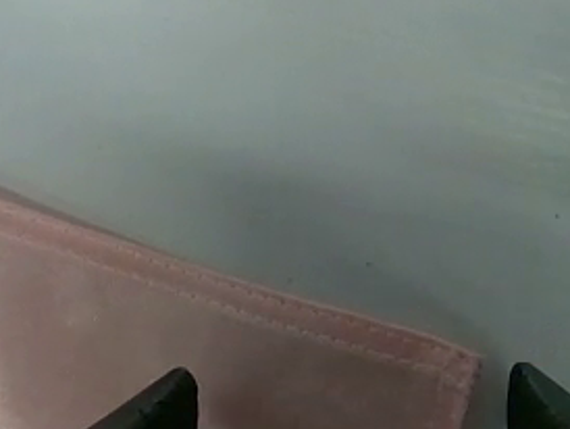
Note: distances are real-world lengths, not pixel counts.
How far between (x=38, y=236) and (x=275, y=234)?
4.9cm

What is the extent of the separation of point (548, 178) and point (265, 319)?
0.062 metres

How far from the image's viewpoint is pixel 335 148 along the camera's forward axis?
0.167m

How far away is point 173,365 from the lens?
0.529 feet

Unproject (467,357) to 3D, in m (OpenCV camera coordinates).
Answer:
(0.035, 0.027, 0.153)

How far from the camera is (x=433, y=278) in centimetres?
15.7

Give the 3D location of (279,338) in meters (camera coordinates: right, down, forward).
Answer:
(-0.001, 0.024, 0.159)

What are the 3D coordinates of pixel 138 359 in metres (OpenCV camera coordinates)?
(-0.029, 0.029, 0.162)

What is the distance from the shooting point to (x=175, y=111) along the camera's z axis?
0.571 ft

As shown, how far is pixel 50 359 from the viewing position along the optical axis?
0.542 feet

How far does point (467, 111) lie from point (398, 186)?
0.82 inches

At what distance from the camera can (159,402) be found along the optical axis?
12.5cm

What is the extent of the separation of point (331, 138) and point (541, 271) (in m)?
0.050

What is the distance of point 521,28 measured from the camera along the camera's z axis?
16.7cm

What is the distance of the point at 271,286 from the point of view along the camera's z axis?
162 mm

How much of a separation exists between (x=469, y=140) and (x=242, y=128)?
46mm

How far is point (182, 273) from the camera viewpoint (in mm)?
165

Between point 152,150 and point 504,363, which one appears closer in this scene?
point 504,363

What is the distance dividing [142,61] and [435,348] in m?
0.086
